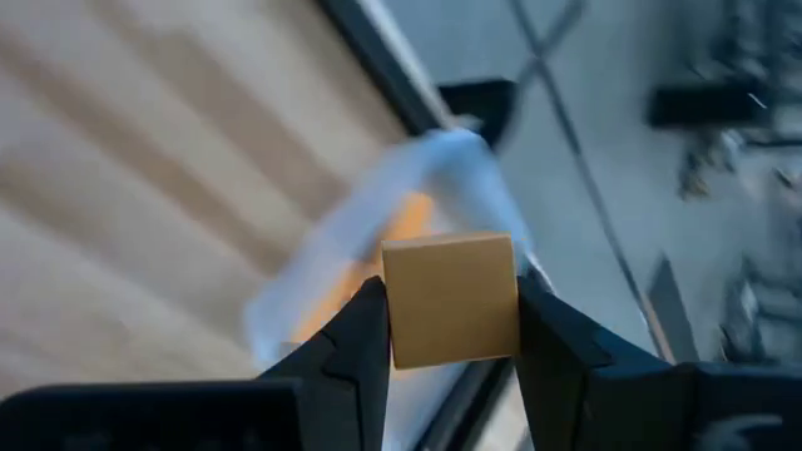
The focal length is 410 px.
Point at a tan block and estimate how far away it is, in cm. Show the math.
Pixel: (449, 271)
Opposite edges: (390, 305), (516, 291)
Span in pixels = √((516 - 390)² + (305 - 291)²) = 127 px
Physical span ≈ 2.9 cm
Depth = focal length · physical span / span in pixels = 410 · 2.9 / 127 = 9.4 cm
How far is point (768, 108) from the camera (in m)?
2.598
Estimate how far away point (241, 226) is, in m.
0.234
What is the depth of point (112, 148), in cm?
19.0
